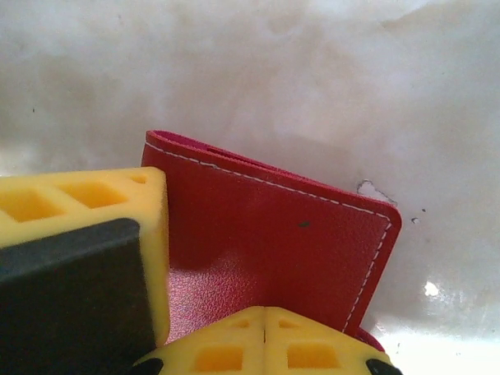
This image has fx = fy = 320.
Question: Work out how far the gripper fingertips are from the wallet. (in m) Round it. Just the number.
Answer: 0.03

